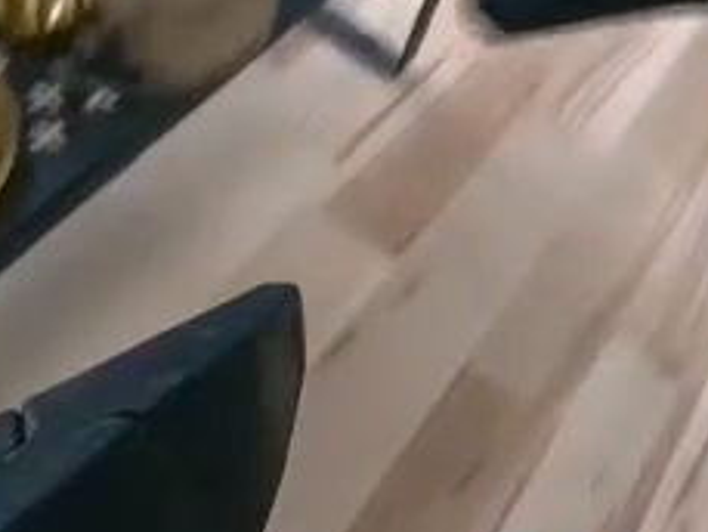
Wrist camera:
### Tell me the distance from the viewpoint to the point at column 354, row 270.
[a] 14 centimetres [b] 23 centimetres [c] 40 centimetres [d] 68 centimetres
[c] 40 centimetres

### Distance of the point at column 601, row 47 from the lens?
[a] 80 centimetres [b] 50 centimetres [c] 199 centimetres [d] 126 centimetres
[b] 50 centimetres

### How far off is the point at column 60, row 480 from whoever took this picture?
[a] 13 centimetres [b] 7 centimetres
[b] 7 centimetres

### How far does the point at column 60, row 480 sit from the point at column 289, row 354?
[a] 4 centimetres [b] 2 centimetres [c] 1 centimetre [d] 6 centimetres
[a] 4 centimetres

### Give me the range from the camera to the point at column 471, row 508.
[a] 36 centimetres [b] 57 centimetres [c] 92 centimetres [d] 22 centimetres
[a] 36 centimetres

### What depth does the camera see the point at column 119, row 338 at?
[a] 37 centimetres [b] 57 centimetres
[a] 37 centimetres

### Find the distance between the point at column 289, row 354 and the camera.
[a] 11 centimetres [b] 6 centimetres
[a] 11 centimetres

